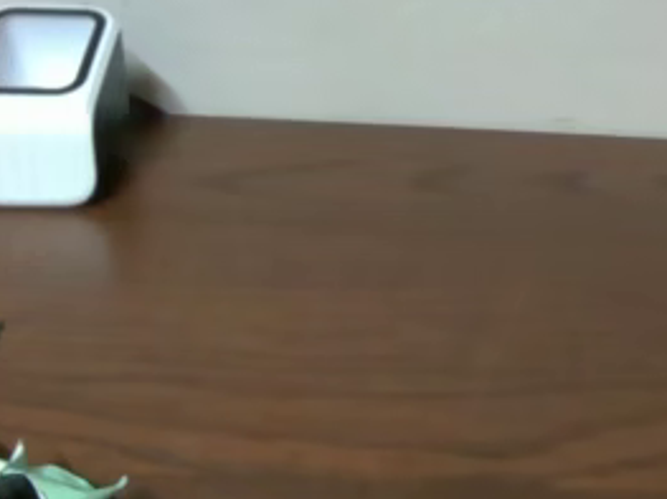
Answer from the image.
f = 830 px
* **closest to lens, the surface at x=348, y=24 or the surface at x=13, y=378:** the surface at x=13, y=378
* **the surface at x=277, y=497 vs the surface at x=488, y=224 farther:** the surface at x=488, y=224
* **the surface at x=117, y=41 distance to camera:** 52.2 centimetres
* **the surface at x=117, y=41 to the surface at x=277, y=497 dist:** 32.1 centimetres
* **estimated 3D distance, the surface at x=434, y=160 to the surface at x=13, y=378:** 29.5 centimetres
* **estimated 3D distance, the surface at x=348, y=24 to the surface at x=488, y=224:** 18.2 centimetres
